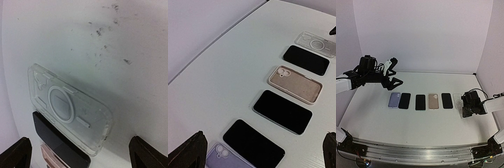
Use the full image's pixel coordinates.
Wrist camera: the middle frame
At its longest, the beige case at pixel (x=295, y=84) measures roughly 15.1 centimetres.
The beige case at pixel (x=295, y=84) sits 42.5 centimetres from the camera.
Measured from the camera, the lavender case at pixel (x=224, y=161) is 29.7 centimetres away.
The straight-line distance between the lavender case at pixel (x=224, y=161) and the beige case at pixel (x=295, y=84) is 28.3 centimetres.
